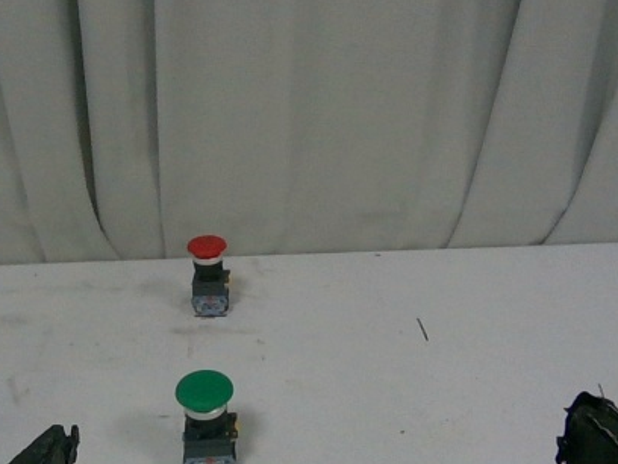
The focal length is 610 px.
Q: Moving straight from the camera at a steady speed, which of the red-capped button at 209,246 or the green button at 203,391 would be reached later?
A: the red-capped button
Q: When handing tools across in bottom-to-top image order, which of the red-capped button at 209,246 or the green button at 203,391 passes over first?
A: the green button
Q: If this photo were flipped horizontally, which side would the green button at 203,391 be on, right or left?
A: right
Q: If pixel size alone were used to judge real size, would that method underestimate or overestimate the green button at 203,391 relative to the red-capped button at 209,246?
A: overestimate
